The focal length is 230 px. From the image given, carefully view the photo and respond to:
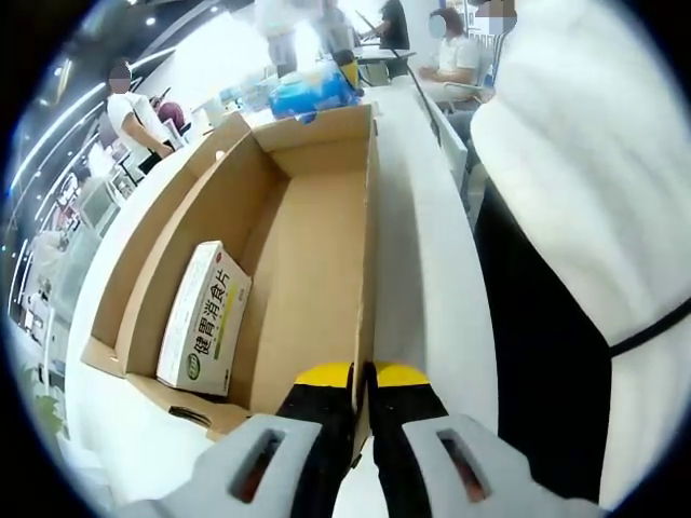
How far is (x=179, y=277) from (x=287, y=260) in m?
0.107

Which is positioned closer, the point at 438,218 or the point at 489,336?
the point at 489,336

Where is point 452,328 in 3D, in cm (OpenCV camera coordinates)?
(7.5, 5.2, 16.4)

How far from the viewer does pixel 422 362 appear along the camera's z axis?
0.154m

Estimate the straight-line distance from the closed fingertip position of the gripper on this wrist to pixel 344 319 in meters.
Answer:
0.054

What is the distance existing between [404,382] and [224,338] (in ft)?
0.504

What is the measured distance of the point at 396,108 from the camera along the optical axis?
0.414m

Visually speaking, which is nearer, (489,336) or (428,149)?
(489,336)

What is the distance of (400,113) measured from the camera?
393 millimetres

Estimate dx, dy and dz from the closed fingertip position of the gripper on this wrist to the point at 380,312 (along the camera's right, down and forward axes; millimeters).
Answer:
(21, -10, 57)

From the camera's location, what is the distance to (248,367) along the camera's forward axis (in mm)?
165

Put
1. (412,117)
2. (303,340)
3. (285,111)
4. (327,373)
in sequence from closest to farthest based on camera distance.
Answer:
(327,373) < (303,340) < (285,111) < (412,117)

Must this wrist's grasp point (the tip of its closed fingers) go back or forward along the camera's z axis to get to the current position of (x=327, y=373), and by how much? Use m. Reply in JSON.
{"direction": "back", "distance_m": 0.033}

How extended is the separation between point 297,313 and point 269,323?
28 millimetres

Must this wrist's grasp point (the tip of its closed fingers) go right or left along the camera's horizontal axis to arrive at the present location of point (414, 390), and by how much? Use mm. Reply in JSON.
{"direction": "right", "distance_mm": 24}

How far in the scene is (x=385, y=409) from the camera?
65mm

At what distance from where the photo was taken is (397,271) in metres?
0.199

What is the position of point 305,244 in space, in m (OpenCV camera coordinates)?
(-0.053, -0.018, 0.227)

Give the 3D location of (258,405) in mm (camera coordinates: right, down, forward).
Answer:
(-80, 115, 146)

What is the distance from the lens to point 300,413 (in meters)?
0.063

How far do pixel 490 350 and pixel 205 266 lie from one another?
0.228 m

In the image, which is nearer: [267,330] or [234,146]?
[267,330]

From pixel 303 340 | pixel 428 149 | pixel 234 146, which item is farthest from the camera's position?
pixel 428 149

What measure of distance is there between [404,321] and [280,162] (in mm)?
252

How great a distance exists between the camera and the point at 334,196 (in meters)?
0.260

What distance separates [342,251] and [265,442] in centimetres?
17.9

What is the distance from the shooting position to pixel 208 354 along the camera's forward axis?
13.8 cm
